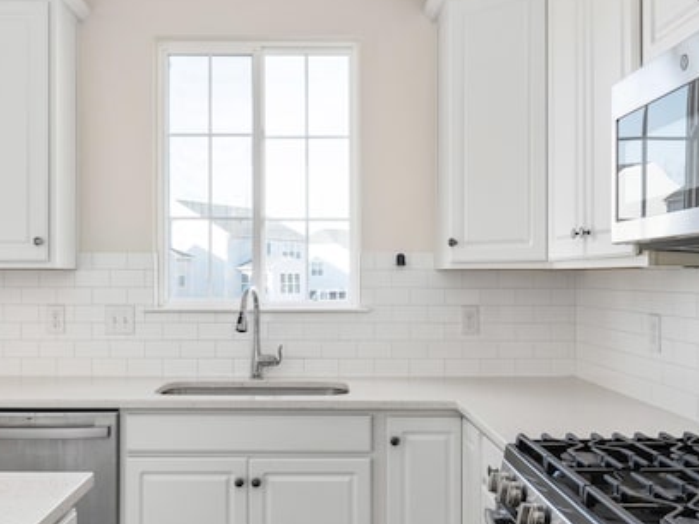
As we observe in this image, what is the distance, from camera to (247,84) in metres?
3.19

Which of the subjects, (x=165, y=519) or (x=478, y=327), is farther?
(x=478, y=327)

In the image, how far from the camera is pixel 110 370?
10.0ft

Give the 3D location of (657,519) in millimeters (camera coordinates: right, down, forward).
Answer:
(511, 430, 1251)

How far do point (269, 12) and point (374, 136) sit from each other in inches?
27.1

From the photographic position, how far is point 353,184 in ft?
10.4

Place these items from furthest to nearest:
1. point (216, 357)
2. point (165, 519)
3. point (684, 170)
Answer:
point (216, 357)
point (165, 519)
point (684, 170)

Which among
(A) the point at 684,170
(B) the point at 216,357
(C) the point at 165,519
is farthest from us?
(B) the point at 216,357

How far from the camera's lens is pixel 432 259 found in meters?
3.15

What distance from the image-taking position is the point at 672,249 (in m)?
1.74

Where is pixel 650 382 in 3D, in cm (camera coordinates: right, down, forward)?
(98, 40, 246)

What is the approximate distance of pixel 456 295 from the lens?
3.15m

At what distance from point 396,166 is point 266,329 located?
0.89 meters

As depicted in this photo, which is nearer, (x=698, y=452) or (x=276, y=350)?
(x=698, y=452)

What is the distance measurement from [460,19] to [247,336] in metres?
1.52

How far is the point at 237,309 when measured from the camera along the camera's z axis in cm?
312

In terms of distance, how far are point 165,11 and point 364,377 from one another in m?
1.77

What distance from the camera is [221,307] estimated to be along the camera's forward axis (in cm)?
312

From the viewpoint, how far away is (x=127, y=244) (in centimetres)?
310

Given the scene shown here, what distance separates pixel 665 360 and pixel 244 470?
1.43 m

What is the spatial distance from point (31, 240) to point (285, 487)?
53.2 inches

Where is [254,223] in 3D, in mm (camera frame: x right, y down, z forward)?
(-414, -167, 3170)

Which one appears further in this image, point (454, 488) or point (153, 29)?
point (153, 29)
